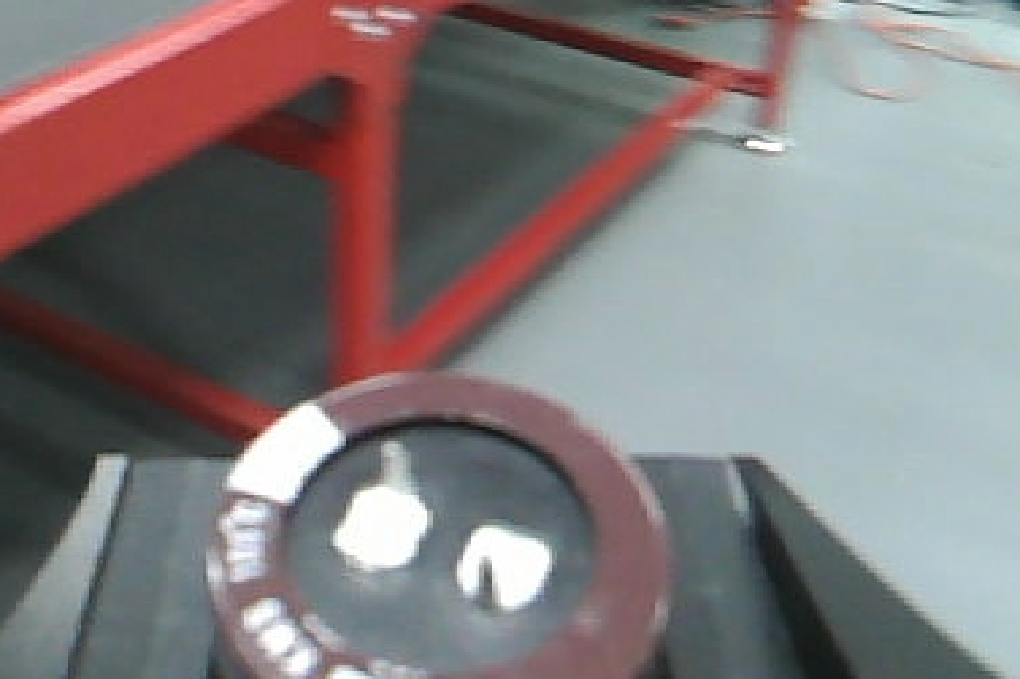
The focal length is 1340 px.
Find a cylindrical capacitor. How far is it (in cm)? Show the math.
Position in the image: (436, 561)
Opposite edges: (217, 628), (661, 628)
Size in the image = 661 - 217 = 444 px
Physical size ≈ 3.0 cm
Distance from the camera = focal length · physical size / size in the image = 1340 · 3.0 / 444 = 9.1 cm
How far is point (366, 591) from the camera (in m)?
0.093
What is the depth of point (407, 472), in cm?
10.2
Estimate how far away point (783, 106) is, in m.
2.707
